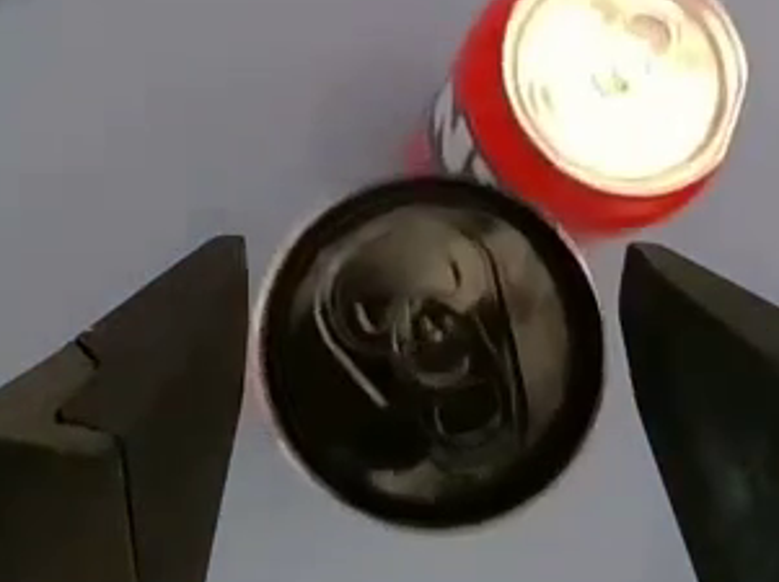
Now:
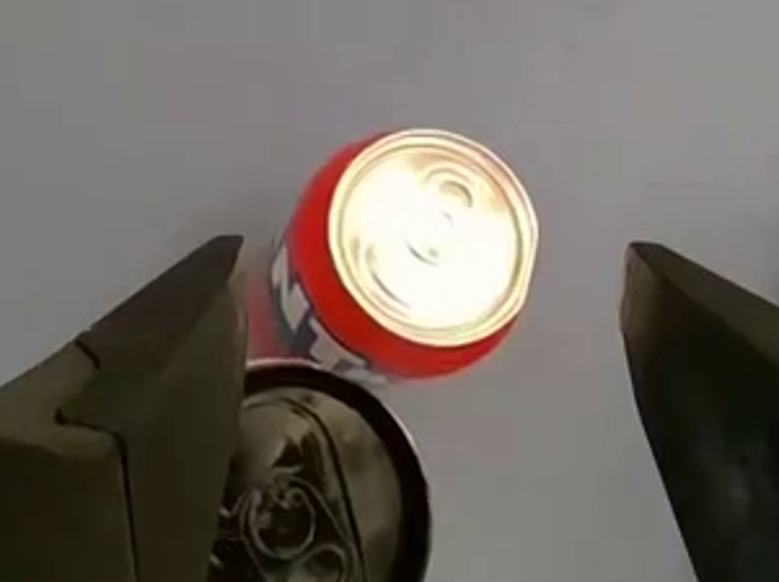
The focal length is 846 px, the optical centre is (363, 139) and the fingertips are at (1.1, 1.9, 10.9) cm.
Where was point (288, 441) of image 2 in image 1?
[449, 260]
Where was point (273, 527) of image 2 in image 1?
[425, 352]
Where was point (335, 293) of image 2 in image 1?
[505, 130]
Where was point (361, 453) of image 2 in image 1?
[526, 285]
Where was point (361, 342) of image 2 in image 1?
[532, 187]
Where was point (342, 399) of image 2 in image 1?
[511, 222]
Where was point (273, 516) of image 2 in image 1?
[425, 343]
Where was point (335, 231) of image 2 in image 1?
[509, 63]
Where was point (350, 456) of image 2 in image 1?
[515, 287]
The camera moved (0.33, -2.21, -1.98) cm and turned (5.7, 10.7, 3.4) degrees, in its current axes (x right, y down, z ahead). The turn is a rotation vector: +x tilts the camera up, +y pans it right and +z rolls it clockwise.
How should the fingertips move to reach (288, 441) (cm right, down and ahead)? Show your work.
In image 1: (449, 260)
Lens distortion: small
With the camera's turn undone = (449, 260) rotated by (-5.7, -10.7, -3.4) degrees = (300, 347)
Shift in y = 347 − 441 = -94 px
Pixels from centre = 347 − 139 = 208 px
Depth = (focal length × move down − pixels from centre × move ahead) / shift = (846 × (-2.21) − 208 × (-1.98)) / (-94) = (-1869.66 − (-411.84)) / (-94) = -1457.82 / (-94) = 15.5 cm
Right of the camera = (x − centre x) × depth / focal length = (288 − 363) × 15.5 / 846 = -1.4 cm
Down from the camera = (y − centre y) × depth / focal length = (441 − 139) × 15.5 / 846 = 5.5 cm
Offset = (right, down, depth) − fingertips = (-1.4, 5.5, 15.5) − (1.1, 1.9, 10.9) = (-2.5, 3.6, 4.6) cm
Between the fingers? no
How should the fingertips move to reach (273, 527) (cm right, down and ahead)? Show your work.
In image 1: (425, 352)
Lens distortion: small
With the camera's turn undone = (425, 352) rotated by (-5.7, -10.7, -3.4) degrees = (281, 445)
Shift in y = 445 − 527 = -82 px
Pixels from centre = 445 − 139 = 306 px
Depth = (focal length × move down − pixels from centre × move ahead) / shift = (846 × (-2.21) − 306 × (-1.98)) / (-82) = (-1869.66 − (-605.88)) / (-82) = -1263.78 / (-82) = 15.4 cm
Right of the camera = (x − centre x) × depth / focal length = (273 − 363) × 15.4 / 846 = -1.6 cm
Down from the camera = (y − centre y) × depth / focal length = (527 − 139) × 15.4 / 846 = 7.1 cm
Offset = (right, down, depth) − fingertips = (-1.6, 7.1, 15.4) − (1.1, 1.9, 10.9) = (-2.7, 5.2, 4.5) cm
Between the fingers? no
